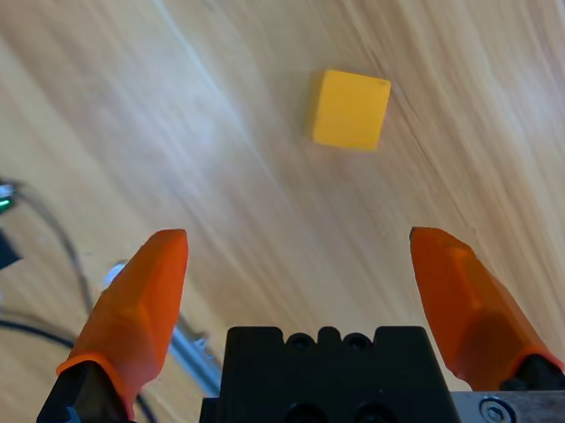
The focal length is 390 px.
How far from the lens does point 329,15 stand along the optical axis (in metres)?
0.247

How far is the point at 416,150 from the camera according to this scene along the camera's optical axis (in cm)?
27.3

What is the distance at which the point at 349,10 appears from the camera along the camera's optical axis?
0.247m

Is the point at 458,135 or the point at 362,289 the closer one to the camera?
the point at 458,135

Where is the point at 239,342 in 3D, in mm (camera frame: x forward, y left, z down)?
(79, 9, 27)

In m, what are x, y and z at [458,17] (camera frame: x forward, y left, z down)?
(0.252, -0.114, -0.125)

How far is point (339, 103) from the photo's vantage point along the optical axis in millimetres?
222

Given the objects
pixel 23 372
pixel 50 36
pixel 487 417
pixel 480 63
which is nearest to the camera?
pixel 487 417

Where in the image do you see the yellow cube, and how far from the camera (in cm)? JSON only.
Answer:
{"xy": [349, 109], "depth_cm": 22.3}

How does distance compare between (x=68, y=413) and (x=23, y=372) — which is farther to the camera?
(x=23, y=372)

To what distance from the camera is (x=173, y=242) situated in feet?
0.410

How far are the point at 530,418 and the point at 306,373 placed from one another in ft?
0.140

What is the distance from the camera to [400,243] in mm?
290

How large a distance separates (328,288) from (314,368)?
22.7 centimetres

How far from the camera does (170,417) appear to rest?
0.315 metres

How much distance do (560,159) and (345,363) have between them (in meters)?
0.289

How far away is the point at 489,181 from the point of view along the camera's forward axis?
282mm

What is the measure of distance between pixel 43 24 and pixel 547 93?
0.331 m
